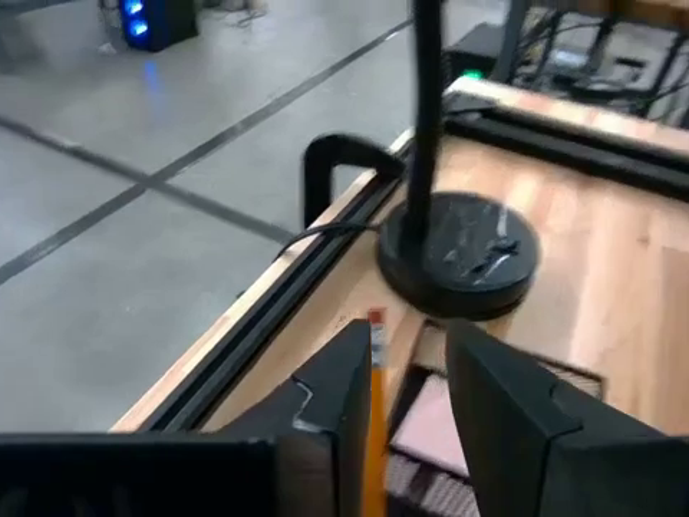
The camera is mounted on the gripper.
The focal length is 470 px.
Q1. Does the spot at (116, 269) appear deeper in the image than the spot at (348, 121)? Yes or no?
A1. no

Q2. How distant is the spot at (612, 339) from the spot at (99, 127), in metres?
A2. Going straight from the spot at (99, 127) to the spot at (612, 339) covers 2.54 metres.

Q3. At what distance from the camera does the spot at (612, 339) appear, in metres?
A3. In this image, the depth of the spot at (612, 339) is roughly 0.32 metres.

